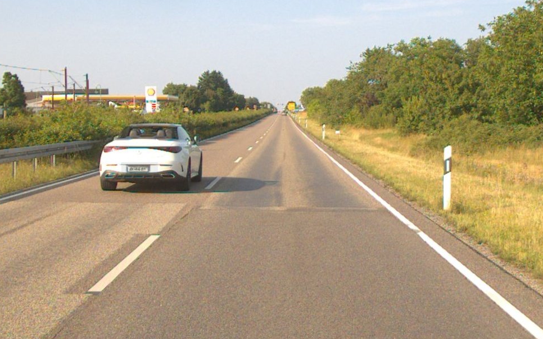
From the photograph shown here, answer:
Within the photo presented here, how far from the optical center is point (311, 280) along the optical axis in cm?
887

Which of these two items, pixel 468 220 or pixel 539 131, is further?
pixel 539 131

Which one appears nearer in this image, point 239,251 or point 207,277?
point 207,277

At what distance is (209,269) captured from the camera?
9.44 meters

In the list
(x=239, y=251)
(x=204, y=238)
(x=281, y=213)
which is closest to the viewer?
(x=239, y=251)

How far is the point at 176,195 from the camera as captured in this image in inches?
720

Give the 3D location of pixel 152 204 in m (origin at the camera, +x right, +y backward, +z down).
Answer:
(-2.17, -16.64, 0.60)

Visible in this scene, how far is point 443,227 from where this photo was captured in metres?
13.7

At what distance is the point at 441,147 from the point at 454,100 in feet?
46.2

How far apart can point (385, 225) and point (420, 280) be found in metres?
4.49

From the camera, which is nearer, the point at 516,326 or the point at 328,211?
the point at 516,326

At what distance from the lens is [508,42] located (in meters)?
67.2

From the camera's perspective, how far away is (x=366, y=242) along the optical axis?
11.4 metres

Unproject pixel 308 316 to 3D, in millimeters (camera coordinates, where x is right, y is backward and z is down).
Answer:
(298, -7215, 1100)

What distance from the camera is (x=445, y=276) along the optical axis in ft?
29.7

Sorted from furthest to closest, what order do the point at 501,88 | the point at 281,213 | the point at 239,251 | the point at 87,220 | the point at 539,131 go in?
1. the point at 501,88
2. the point at 539,131
3. the point at 281,213
4. the point at 87,220
5. the point at 239,251

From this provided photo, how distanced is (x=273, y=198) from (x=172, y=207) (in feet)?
9.12

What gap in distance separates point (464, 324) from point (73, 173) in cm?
1988

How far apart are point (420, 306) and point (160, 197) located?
10.9 meters

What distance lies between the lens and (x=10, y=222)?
45.1ft

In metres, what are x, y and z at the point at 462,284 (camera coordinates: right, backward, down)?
(1.82, -8.62, 1.04)

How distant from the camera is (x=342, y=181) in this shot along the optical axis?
75.7 feet

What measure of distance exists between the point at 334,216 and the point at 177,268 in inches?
215
